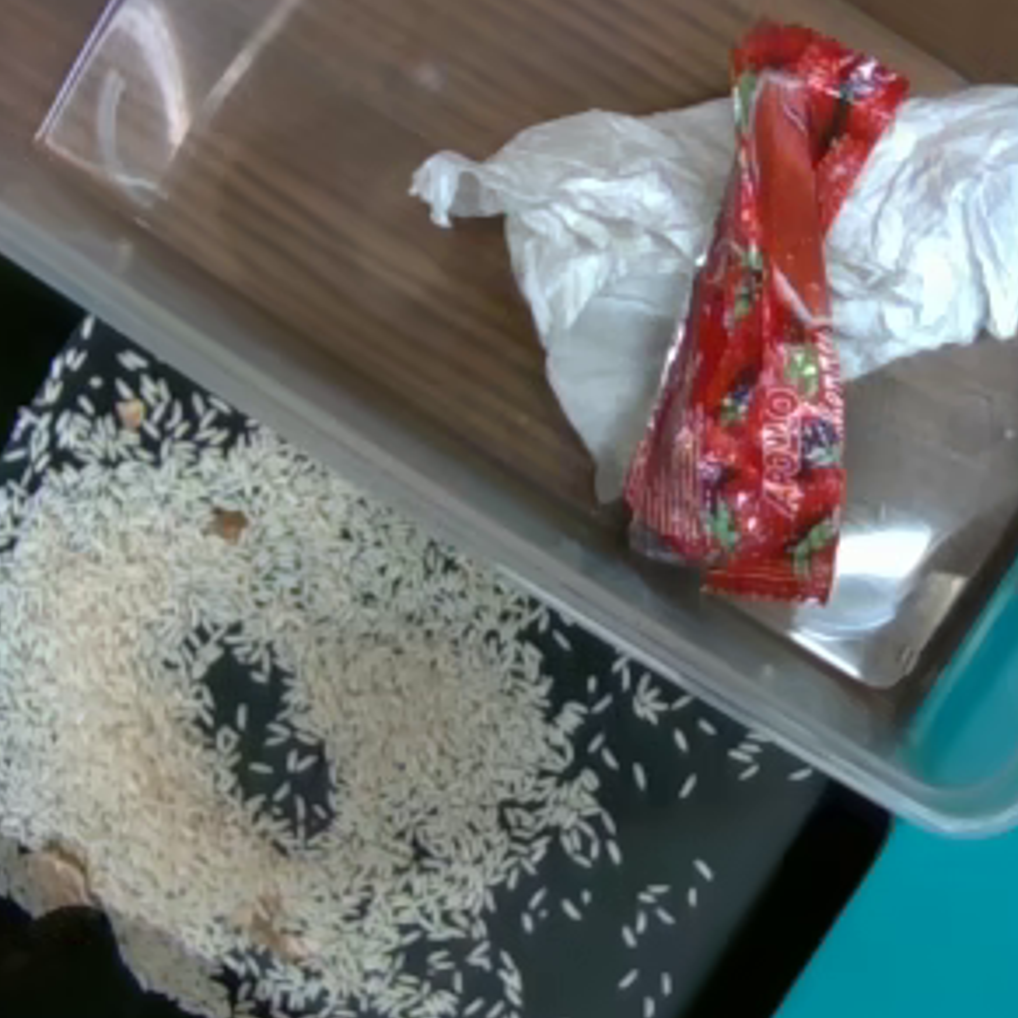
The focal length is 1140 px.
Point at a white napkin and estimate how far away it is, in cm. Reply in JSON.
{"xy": [606, 183], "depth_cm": 26.0}
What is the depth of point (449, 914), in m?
0.323
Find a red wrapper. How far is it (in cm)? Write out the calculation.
Position in the image: (736, 463)
Endpoints: (721, 588), (804, 28)
Span in pixels = √((804 - 721)² + (588 - 28)²) = 566 px
Physical span ≈ 13.3 cm
Depth = focal length × physical span / span in pixels = 1140 × 13.3 / 566 = 26.8 cm
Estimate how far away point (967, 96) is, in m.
0.268
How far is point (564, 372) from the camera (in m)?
0.287
